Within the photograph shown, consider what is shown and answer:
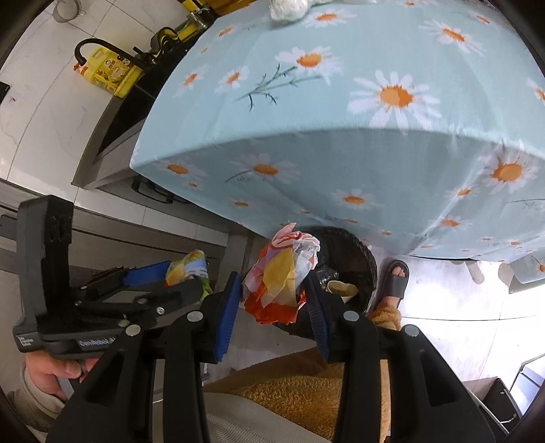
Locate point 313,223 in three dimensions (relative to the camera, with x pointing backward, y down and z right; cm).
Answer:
(-41.0, -0.5, 8.6)

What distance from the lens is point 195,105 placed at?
17.6 centimetres

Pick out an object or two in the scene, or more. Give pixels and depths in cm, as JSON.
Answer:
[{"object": "sink counter", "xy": [112, 115], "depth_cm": 48.1}]

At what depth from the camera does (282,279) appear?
0.107 metres

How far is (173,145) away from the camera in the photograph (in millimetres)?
175

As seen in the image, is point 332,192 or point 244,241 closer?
point 332,192

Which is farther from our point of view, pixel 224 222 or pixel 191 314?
pixel 224 222

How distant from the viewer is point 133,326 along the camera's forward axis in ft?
0.213

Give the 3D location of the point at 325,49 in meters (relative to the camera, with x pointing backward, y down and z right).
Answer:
(-0.117, -0.139, 0.043)

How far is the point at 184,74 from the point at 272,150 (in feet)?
0.755

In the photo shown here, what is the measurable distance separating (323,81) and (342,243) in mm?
368

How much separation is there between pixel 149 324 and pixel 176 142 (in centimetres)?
15.8

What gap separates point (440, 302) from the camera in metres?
0.640

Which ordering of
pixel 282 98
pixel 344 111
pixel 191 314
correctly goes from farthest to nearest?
pixel 282 98, pixel 344 111, pixel 191 314

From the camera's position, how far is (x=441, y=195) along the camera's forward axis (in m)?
0.132

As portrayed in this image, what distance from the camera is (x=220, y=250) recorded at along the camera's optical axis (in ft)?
3.810

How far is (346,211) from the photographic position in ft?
0.838

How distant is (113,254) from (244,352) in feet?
2.781
